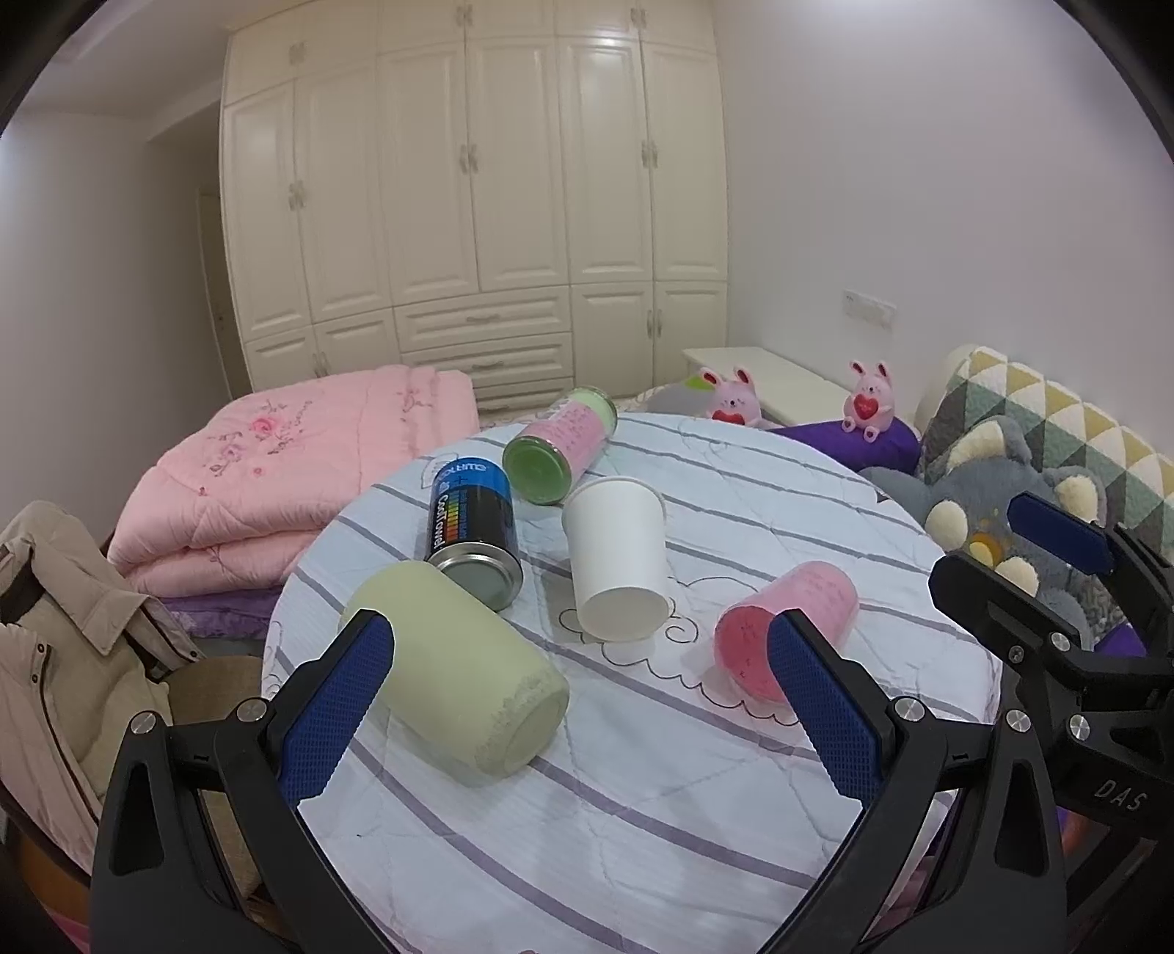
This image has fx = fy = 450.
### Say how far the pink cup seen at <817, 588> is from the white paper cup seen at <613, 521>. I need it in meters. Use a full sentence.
The estimated distance from the white paper cup seen at <613, 521> to the pink cup seen at <817, 588> is 0.127 m.

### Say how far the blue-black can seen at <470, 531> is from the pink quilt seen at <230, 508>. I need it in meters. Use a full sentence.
The estimated distance from the pink quilt seen at <230, 508> to the blue-black can seen at <470, 531> is 0.754 m.

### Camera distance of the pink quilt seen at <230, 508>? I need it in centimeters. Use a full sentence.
Measured from the camera, the pink quilt seen at <230, 508> is 70.0 cm away.

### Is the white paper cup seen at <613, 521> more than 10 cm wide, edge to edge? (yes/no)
No

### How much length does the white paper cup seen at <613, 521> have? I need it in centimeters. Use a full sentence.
The estimated length of the white paper cup seen at <613, 521> is 10.4 cm.

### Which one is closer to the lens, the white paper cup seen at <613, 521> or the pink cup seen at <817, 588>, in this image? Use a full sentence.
Depth-wise, of the white paper cup seen at <613, 521> and the pink cup seen at <817, 588>, the nearer is the pink cup.

